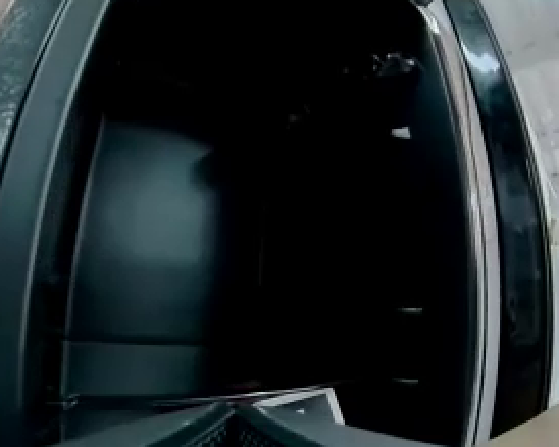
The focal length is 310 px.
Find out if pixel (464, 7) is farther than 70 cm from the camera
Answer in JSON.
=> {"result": false}
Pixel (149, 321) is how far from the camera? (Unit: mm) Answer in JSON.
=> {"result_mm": 363}
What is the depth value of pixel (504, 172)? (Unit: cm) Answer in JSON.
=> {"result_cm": 26.6}
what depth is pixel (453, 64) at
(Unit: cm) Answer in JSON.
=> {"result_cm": 32.6}
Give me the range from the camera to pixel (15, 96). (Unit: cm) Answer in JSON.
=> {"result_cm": 6.9}
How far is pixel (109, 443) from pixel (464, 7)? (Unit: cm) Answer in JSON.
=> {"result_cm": 49.7}
